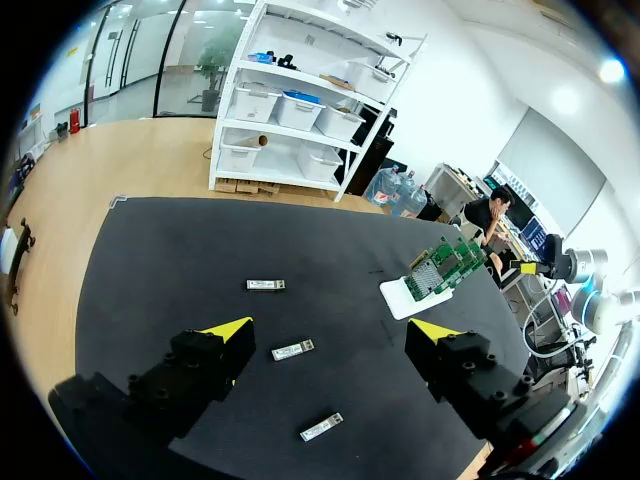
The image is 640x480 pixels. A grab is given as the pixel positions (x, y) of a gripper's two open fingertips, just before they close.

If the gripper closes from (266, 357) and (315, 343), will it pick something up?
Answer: Yes

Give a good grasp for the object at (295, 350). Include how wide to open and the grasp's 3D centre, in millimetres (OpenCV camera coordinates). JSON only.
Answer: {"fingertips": [[287, 330], [301, 370]], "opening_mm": 58, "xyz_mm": [-47, 139, 249]}

